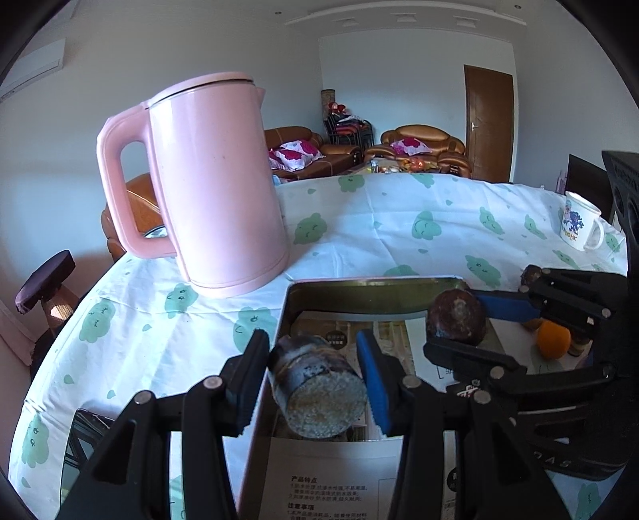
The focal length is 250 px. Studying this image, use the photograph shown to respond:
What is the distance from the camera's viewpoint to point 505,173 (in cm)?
290.7

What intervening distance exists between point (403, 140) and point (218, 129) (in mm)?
3589

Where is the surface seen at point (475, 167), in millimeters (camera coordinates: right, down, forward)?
(2746, -1780, 3160)

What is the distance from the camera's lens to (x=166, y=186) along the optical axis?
0.191 m

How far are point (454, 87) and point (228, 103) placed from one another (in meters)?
4.383

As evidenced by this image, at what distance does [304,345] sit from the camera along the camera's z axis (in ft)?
0.342

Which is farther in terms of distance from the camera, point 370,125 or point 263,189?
point 370,125

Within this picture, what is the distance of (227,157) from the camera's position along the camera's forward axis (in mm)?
193

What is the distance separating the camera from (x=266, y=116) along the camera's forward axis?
275.3 cm

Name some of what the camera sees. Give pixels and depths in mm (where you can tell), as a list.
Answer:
- pink kettle [212,183]: 199 mm
- metal tray [360,289]: 194 mm
- phone [79,440]
- orange [553,340]
- dark cut fruit [320,396]: 86 mm
- white mug [579,227]

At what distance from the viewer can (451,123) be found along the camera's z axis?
2.952m

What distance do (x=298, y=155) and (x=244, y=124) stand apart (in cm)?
262.2

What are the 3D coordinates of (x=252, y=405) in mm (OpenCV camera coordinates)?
(-22, 48, 78)

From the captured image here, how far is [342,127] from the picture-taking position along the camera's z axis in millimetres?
3427

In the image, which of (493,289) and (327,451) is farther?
(493,289)

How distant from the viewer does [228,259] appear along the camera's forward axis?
0.789 ft

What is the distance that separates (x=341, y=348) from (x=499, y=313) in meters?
0.121

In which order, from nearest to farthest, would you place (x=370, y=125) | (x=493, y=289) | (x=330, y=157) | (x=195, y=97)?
(x=195, y=97) → (x=493, y=289) → (x=330, y=157) → (x=370, y=125)
